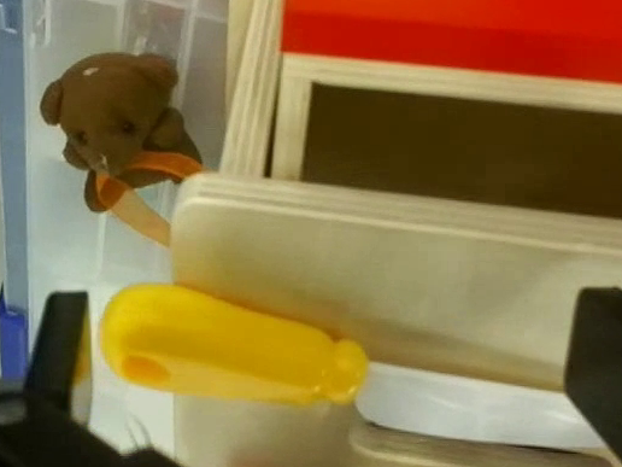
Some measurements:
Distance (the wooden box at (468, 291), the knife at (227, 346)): 5 cm
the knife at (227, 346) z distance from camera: 17 cm
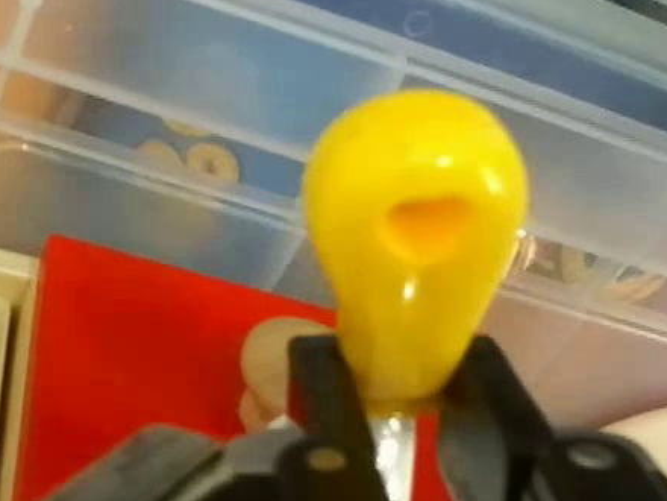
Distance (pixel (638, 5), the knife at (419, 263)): 21 cm
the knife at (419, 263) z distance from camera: 15 cm
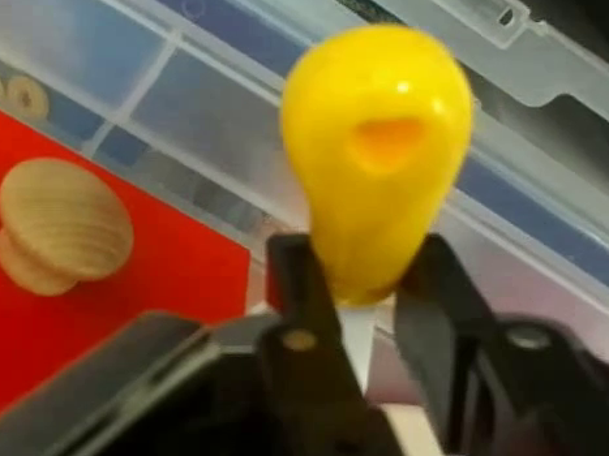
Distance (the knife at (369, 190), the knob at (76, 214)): 8 cm
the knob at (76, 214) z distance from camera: 20 cm
